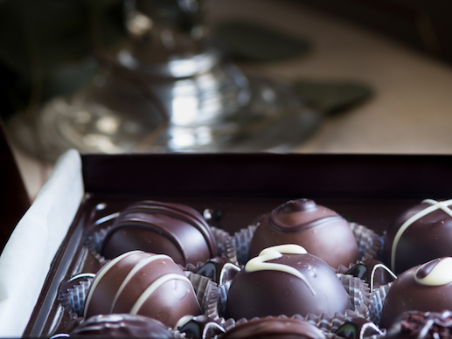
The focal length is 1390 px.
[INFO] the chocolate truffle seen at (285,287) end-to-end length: 1.1 inches.
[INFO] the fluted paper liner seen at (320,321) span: 1.6 inches.
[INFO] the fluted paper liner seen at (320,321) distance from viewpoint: 13.4 inches.
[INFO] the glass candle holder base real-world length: 4.6 inches.
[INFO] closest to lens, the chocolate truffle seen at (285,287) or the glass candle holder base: The chocolate truffle.
